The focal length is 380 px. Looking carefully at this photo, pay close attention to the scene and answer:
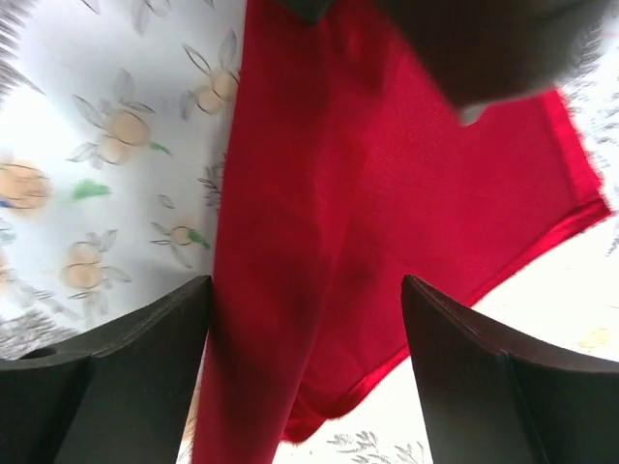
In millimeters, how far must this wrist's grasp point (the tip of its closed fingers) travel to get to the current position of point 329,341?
45

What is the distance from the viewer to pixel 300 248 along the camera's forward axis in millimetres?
149

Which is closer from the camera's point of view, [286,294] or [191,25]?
[191,25]

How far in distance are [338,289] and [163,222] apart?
79mm

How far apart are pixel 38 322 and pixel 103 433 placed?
0.350 ft

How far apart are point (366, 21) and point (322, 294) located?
0.342 ft

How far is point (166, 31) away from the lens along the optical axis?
123 mm

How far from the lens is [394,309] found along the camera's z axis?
180 mm

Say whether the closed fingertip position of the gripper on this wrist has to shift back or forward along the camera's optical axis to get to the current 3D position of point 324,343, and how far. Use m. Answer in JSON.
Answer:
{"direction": "forward", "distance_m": 0.031}

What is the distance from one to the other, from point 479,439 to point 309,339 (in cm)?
8.8

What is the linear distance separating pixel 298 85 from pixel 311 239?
0.186ft

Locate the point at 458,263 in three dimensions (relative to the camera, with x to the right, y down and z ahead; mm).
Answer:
(69, 13, 177)

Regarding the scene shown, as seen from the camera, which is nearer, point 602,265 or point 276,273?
point 276,273

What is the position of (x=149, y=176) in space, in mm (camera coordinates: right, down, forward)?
(-59, -22, 138)

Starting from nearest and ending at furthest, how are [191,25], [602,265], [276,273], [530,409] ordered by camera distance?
1. [530,409]
2. [191,25]
3. [276,273]
4. [602,265]

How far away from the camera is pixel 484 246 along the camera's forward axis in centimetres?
17.5

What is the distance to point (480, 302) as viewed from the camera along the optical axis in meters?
0.188

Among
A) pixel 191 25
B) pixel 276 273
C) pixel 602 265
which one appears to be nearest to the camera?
pixel 191 25

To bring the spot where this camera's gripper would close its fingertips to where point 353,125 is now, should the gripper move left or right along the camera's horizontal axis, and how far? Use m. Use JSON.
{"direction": "right", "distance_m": 0.018}

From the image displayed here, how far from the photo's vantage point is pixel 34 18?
11.6 cm

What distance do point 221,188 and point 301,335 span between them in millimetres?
67

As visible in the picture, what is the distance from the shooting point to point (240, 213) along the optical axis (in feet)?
0.472

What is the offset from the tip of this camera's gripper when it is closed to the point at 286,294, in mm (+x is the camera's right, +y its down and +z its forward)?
(-8, 4, 1)

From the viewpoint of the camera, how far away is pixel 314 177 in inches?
5.61

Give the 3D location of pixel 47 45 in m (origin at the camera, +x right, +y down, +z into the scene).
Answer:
(-0.083, -0.060, 0.118)

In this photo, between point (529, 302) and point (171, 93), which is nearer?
point (171, 93)

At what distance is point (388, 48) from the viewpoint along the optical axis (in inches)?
5.35
